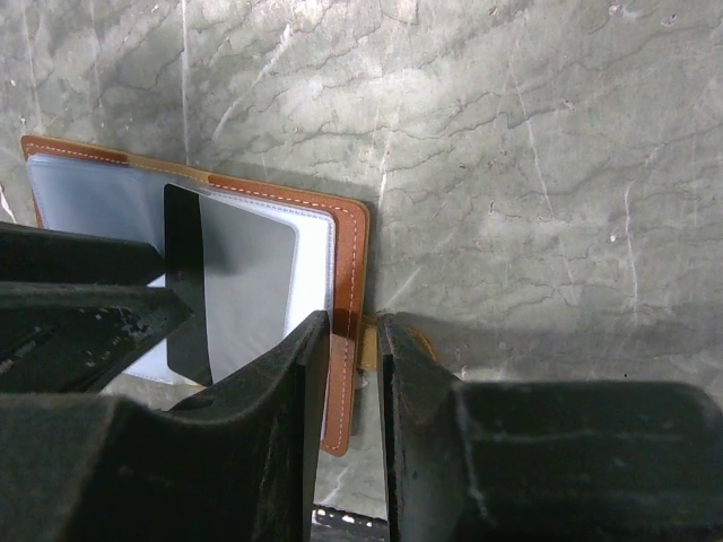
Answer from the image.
distance camera to pixel (243,466) ... 6cm.
distance camera to pixel (347,29) ... 12cm.
distance camera to pixel (15,169) ... 20cm.
